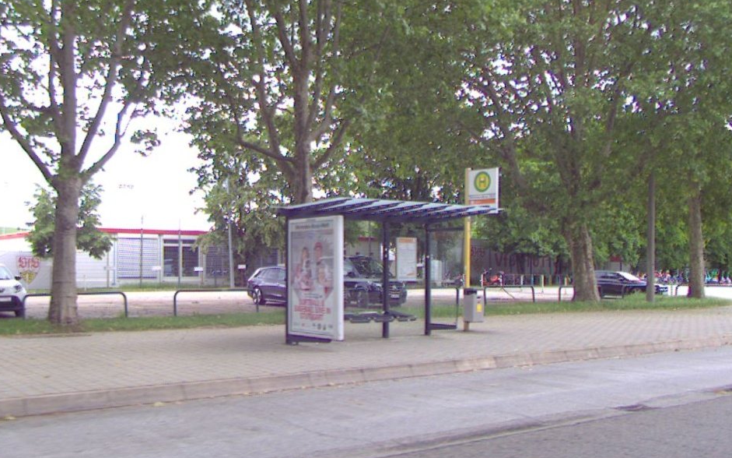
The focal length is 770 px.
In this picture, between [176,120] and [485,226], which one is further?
[485,226]

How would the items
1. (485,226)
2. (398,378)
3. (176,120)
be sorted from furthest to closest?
(485,226) → (176,120) → (398,378)

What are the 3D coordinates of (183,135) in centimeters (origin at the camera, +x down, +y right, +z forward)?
(-265, -535, 2205)

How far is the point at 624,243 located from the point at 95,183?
4597 cm

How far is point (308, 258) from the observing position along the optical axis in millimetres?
13262

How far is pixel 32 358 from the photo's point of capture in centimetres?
1010

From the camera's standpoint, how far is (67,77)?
698 inches

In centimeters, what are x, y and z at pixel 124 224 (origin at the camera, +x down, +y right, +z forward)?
(-30, -1435, 4374)

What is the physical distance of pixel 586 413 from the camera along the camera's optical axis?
8900mm

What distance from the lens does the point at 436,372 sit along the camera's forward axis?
38.3 ft

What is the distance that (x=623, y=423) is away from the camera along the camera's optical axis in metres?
8.32

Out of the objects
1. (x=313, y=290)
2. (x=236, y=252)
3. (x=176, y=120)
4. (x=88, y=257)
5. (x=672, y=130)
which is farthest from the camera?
(x=236, y=252)

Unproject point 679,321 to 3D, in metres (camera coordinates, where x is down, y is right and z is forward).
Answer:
(2.18, 7.44, 20.39)

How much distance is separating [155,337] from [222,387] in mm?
4148

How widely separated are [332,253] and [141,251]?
3426 cm

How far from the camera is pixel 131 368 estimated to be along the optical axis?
31.5ft

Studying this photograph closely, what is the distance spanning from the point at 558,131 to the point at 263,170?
19962 mm

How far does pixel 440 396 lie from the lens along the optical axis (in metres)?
9.70

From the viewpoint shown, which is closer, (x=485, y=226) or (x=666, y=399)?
(x=666, y=399)

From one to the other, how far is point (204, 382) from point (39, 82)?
1614 cm

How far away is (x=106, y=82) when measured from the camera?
56.6ft

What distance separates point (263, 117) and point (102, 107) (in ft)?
25.3

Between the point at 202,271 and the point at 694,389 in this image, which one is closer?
the point at 694,389
